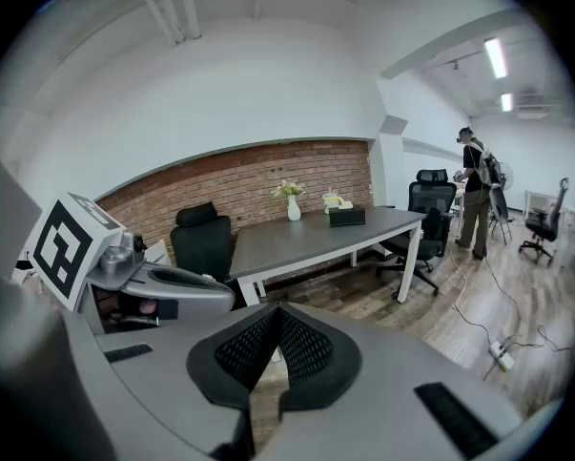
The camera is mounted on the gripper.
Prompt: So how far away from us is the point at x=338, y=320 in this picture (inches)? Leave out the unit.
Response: 3.1

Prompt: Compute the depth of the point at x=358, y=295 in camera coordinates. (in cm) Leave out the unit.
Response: 120.8

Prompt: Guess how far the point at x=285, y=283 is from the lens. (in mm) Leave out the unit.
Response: 1522

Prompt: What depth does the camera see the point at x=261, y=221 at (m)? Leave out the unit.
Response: 1.305

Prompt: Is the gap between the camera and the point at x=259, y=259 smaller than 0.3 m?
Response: no

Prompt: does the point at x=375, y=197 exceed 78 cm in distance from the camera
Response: yes

